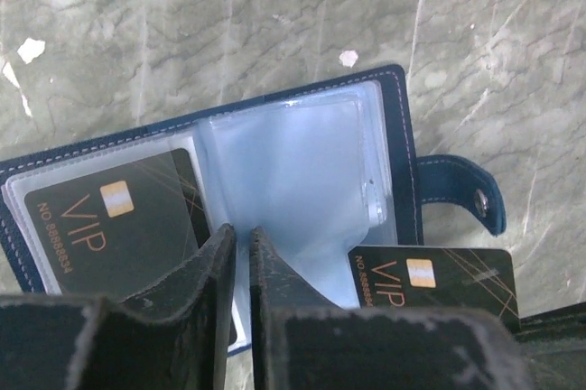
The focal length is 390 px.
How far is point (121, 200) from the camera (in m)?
0.14
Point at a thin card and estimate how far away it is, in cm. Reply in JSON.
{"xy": [119, 218], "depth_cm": 13.6}
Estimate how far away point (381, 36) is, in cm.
15.1
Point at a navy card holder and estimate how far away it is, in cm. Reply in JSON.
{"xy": [292, 162], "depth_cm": 14.6}
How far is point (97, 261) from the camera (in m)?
0.14
